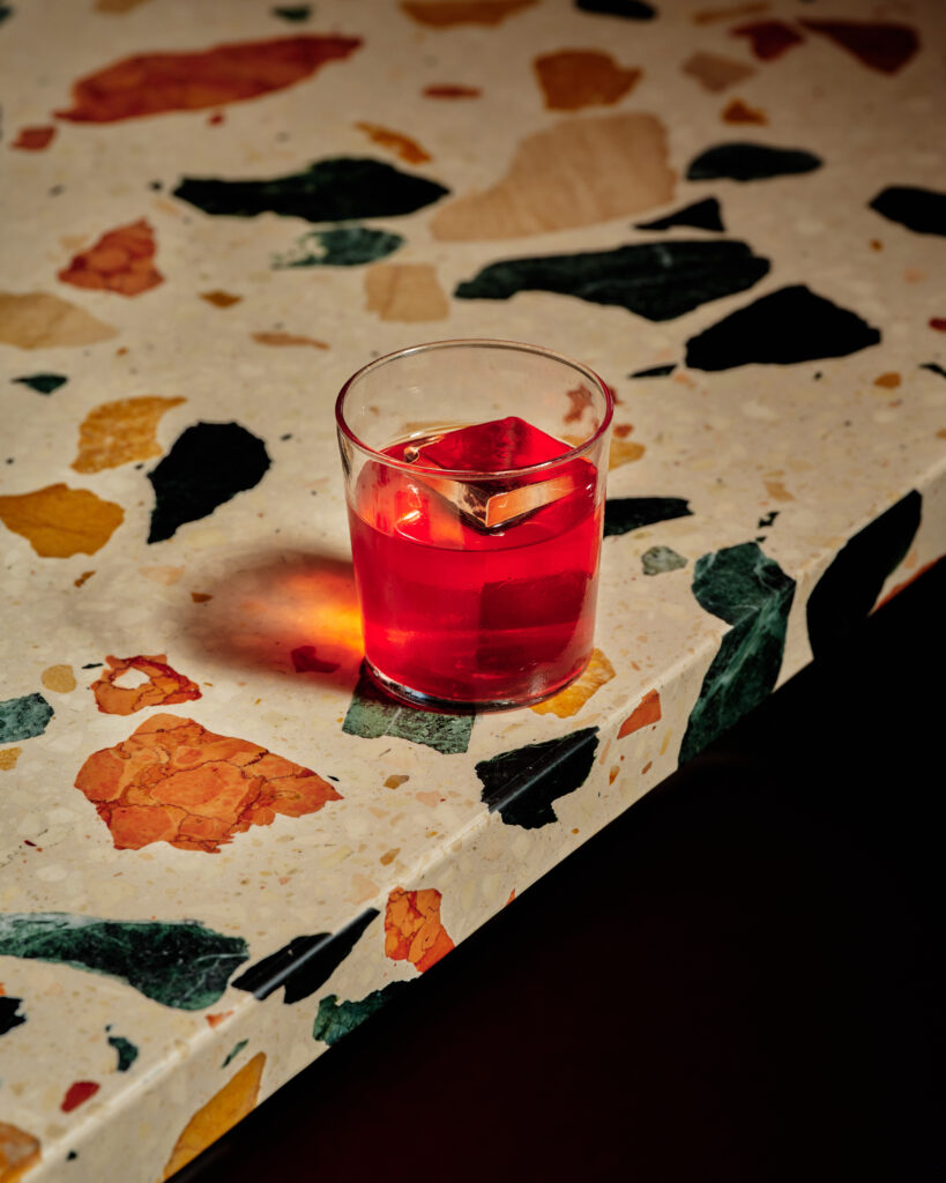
Length of the beige stone fragment at (567, 181)?
Answer: Physically, the beige stone fragment at (567, 181) is about 4 inches in length.
Looking at this picture, how long is the dark green marble inlay at (630, 277)?
Answer: In the real world, the longest dimension of the dark green marble inlay at (630, 277) is about 4 inches.
Estimate how far the dark green marble inlay at (630, 277) lies from the mottled orange marble piece at (200, 77) in the physical scene.
Answer: The distance separating the mottled orange marble piece at (200, 77) and the dark green marble inlay at (630, 277) is roughly 11 inches.
Give me the longest visible dimension of the mottled orange marble piece at (200, 77).
Answer: Measured end to end, the mottled orange marble piece at (200, 77) is approximately 6 inches.
